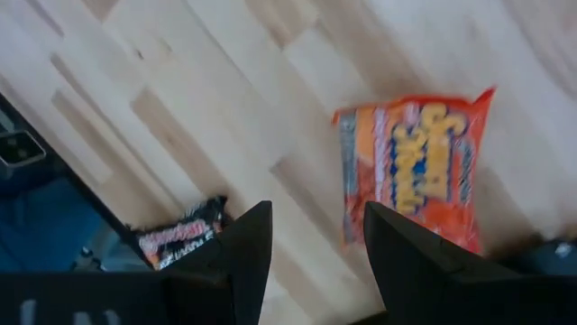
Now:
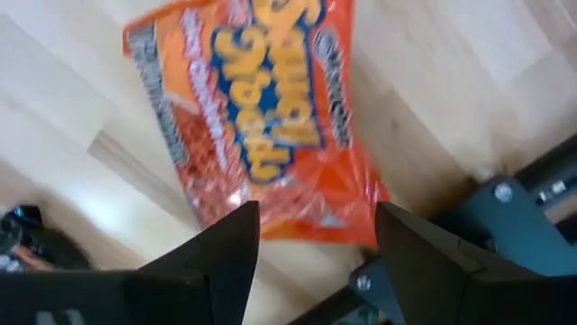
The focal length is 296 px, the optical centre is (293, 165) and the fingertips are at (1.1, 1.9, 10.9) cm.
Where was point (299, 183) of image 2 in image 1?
[426, 219]
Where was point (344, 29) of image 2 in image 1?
[477, 140]
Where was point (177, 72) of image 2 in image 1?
[366, 142]
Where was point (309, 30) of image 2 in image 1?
[455, 136]
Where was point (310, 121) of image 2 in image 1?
[445, 185]
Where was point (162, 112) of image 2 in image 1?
[349, 162]
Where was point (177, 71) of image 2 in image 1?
[366, 142]
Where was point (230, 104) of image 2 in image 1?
[393, 165]
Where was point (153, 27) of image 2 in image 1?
[355, 115]
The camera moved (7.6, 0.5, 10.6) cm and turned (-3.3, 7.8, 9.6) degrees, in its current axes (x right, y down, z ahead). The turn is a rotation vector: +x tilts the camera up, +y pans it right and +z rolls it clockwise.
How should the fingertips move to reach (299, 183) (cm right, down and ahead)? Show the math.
Match in image 1: (426, 219)
Lens distortion: small
With the camera's turn undone = (426, 219) rotated by (3.3, -7.8, -9.6) degrees = (385, 181)
Disparity in x = 385 − 299 = 86 px
Pixels from centre = 385 − 293 = 92 px
Depth = (focal length × move right − pixels from centre × move ahead) ÷ disparity = (296 × 7.6 − 92 × 10.6) ÷ 86 = (2249.6 − 975.2) ÷ 86 = 1274.4 ÷ 86 = 14.8 cm
Right of the camera = (x − centre x) × depth ÷ focal length = (299 − 293) × 14.8 ÷ 296 = 0.3 cm
Down from the camera = (y − centre y) × depth ÷ focal length = (183 − 165) × 14.8 ÷ 296 = 0.9 cm
From the fingertips = (right, down, depth) − fingertips = (0.3, 0.9, 14.8) − (1.1, 1.9, 10.9) = (-0.8, -1.0, 3.9) cm
If I closed now, would that point be between the fingertips? no
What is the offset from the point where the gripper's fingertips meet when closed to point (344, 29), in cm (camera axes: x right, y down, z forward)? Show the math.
Match in image 1: (477, 140)
Lens distortion: small
With the camera's turn undone = (477, 140) rotated by (3.3, -7.8, -9.6) degrees = (419, 100)
Disparity in x = 419 − 344 = 75 px
Pixels from centre = 419 − 293 = 126 px
Depth = (focal length × move right − pixels from centre × move ahead) ÷ disparity = (296 × 7.6 − 126 × 10.6) ÷ 75 = (2249.6 − 1335.6) ÷ 75 = 914 ÷ 75 = 12.2 cm
Right of the camera = (x − centre x) × depth ÷ focal length = (344 − 293) × 12.2 ÷ 296 = 2.1 cm
Down from the camera = (y − centre y) × depth ÷ focal length = (29 − 165) × 12.2 ÷ 296 = -5.6 cm
From the fingertips = (right, down, depth) − fingertips = (2.1, -5.6, 12.2) − (1.1, 1.9, 10.9) = (1.0, -7.5, 1.3) cm
If I closed now, would that point be between the fingertips? no
